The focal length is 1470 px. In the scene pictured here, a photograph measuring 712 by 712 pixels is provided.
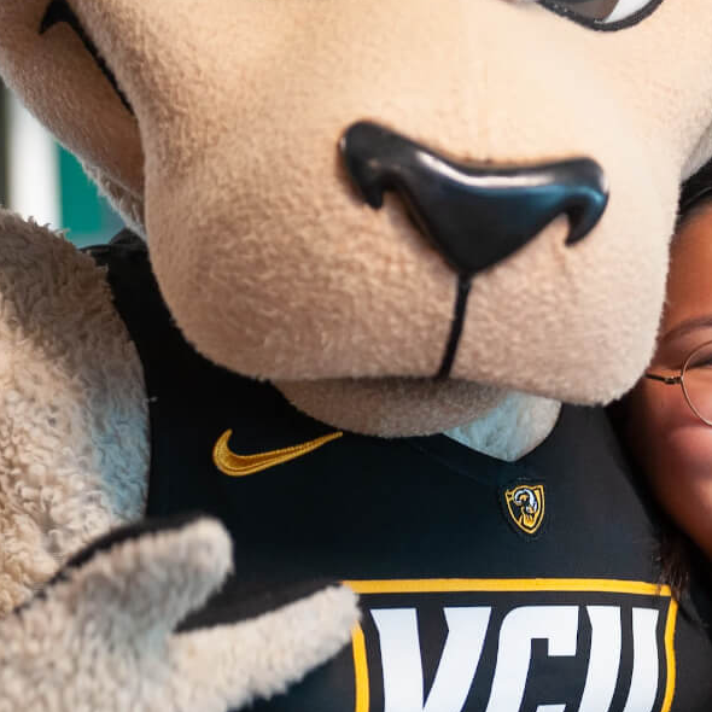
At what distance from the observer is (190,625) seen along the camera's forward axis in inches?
24.1

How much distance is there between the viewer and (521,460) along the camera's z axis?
0.85 m

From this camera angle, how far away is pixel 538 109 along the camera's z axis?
60 centimetres

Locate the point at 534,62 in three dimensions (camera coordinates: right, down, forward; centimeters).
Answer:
(8, -12, 62)

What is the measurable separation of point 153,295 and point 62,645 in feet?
0.92

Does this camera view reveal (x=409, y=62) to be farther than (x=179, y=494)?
No

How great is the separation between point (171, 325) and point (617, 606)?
302 mm

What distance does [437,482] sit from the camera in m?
0.80

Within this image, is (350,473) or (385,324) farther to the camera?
(350,473)

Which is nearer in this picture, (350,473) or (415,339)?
(415,339)

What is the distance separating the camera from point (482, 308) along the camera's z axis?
0.61 m

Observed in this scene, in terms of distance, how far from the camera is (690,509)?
0.96m

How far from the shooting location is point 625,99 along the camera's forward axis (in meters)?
0.68

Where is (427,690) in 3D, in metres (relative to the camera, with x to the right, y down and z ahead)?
(0.04, 0.17, 0.76)

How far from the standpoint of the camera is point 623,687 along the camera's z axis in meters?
0.83

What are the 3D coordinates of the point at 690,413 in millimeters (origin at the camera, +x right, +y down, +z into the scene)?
(221, 38, 957)

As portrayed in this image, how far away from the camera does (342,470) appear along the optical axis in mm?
781

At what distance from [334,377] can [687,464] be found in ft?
1.22

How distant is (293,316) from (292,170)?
6 cm

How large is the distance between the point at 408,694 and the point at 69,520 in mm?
192

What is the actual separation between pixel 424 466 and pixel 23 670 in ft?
0.91
